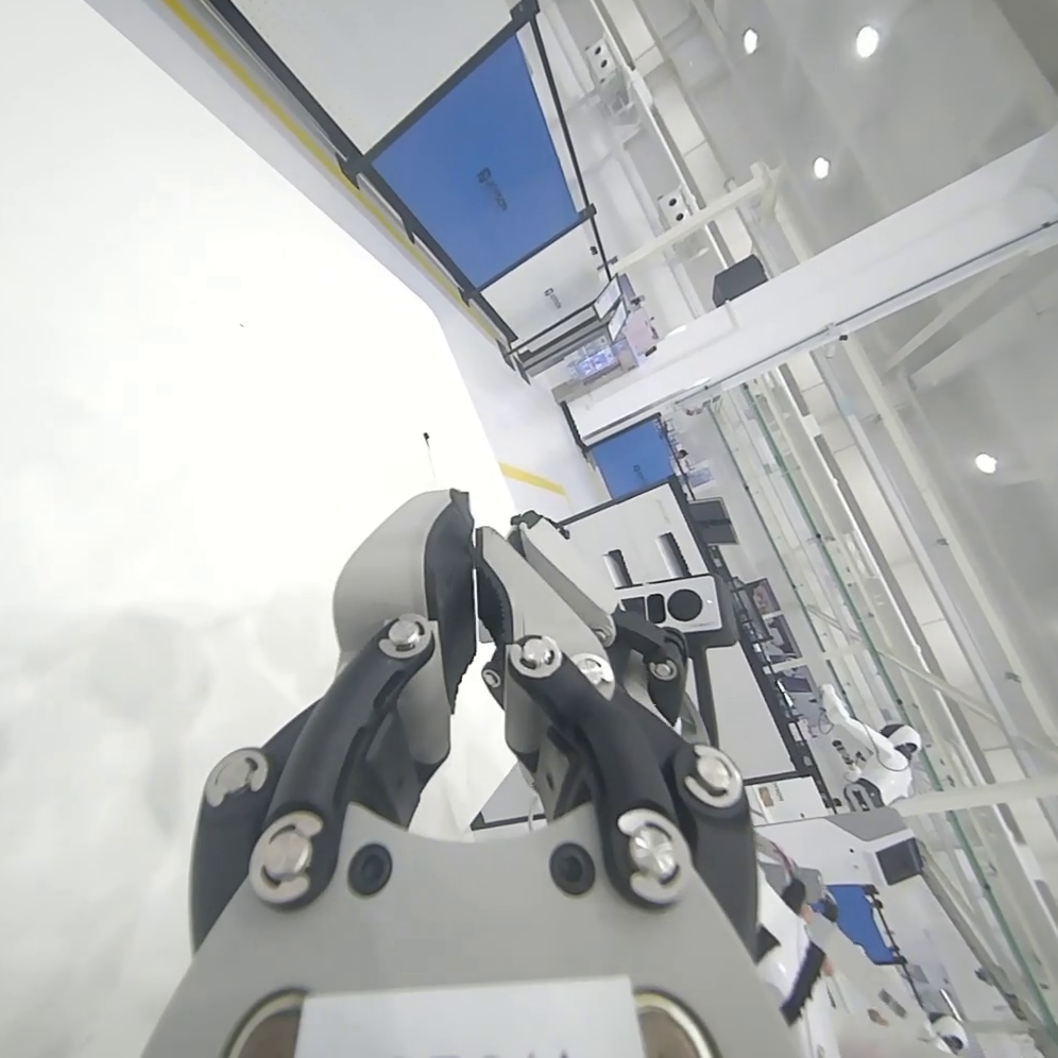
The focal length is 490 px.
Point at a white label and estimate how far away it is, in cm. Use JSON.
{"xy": [557, 1017], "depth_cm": 4.5}
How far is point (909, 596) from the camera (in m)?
4.00
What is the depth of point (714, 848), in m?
0.06
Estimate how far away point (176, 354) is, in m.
0.27
